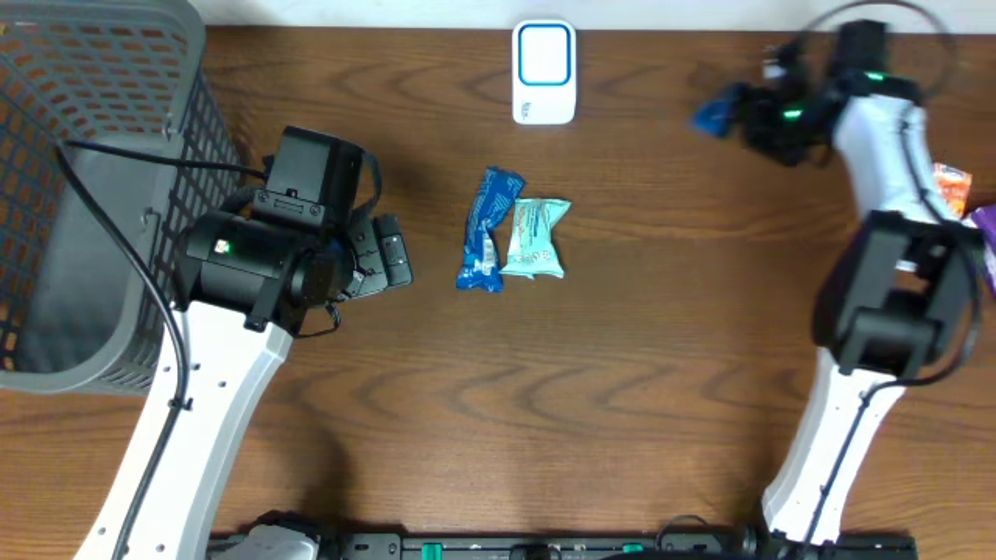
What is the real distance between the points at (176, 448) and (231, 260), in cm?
11.3
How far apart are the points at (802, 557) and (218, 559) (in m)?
0.526
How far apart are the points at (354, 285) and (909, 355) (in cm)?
46.6
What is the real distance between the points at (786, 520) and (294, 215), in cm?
52.5
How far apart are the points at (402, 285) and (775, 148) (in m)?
0.511
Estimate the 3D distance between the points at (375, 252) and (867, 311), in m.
0.409
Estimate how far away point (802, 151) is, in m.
0.886
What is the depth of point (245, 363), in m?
0.417
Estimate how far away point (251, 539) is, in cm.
63.8
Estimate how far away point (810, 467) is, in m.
0.646
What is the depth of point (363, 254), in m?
0.612
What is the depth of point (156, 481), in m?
0.394
